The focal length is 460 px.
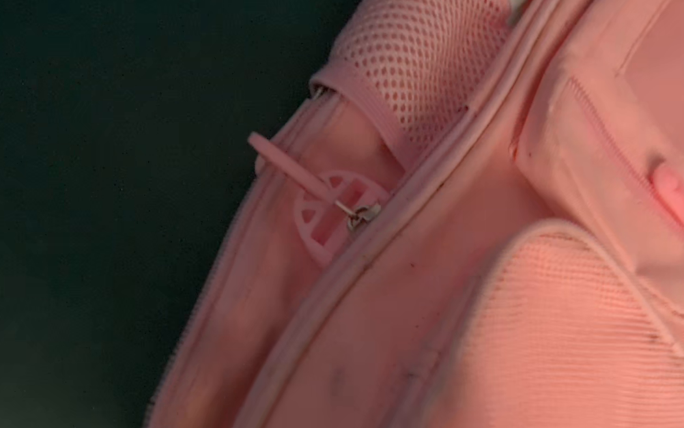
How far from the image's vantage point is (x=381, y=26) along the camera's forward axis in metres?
0.162

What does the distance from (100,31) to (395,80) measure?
83mm

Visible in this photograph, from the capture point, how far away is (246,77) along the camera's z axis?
0.174 meters

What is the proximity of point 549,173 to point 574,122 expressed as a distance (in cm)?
1.8

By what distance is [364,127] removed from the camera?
0.509 feet

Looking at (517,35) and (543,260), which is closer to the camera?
(543,260)

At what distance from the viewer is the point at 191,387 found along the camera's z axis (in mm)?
140

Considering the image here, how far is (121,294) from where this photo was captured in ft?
0.514

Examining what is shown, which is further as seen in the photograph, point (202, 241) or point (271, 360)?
point (202, 241)

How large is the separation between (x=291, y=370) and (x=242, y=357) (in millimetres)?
23

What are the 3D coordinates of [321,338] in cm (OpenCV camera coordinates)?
(-0.5, 3.3, 13.1)

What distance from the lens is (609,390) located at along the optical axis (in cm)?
13.2

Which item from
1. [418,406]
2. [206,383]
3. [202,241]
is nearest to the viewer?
[418,406]

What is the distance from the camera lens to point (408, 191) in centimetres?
14.2

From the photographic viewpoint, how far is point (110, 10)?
16.3cm

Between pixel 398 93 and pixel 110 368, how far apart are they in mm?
118

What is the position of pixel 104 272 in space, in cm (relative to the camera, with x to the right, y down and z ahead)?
(-6.7, 1.8, 15.6)

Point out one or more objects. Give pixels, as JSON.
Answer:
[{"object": "mesh pocket", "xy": [423, 51]}]
